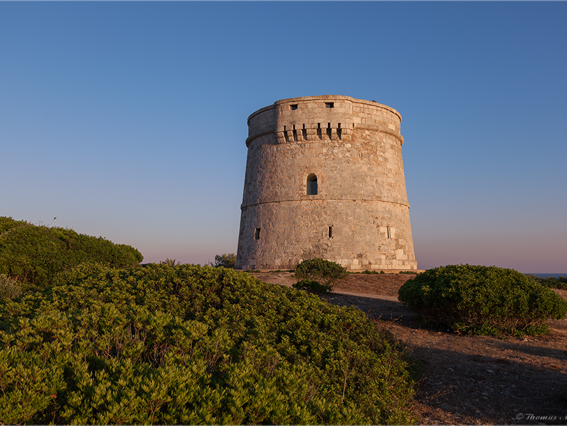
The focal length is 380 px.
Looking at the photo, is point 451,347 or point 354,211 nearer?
point 451,347

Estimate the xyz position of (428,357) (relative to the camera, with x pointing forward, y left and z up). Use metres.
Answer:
(6.71, -2.50, -2.50)

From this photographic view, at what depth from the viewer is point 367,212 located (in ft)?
65.3

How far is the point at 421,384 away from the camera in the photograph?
5687 millimetres

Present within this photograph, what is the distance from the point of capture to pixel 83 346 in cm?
371

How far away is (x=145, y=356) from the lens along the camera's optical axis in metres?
4.00

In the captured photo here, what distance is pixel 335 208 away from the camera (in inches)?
776

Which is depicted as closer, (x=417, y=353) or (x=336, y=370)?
(x=336, y=370)

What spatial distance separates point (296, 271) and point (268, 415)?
12.2 meters

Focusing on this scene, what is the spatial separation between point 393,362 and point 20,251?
13.0 meters

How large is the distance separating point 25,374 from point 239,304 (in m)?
3.41

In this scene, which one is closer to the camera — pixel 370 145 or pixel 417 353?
pixel 417 353

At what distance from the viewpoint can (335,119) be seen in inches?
785

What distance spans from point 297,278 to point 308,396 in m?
11.4

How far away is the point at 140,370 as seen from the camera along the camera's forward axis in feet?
10.5

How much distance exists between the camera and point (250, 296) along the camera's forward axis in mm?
6382

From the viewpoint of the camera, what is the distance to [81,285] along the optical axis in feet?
22.0

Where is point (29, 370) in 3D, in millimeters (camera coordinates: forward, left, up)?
(2977, 2005, -1239)

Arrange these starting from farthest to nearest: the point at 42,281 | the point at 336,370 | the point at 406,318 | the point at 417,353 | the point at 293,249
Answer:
1. the point at 293,249
2. the point at 42,281
3. the point at 406,318
4. the point at 417,353
5. the point at 336,370

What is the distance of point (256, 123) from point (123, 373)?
1970 cm

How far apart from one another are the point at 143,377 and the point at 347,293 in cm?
1180

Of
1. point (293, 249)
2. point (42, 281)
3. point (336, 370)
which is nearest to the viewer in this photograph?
point (336, 370)

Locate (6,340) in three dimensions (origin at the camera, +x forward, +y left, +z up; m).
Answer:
(3.75, 2.76, -1.27)
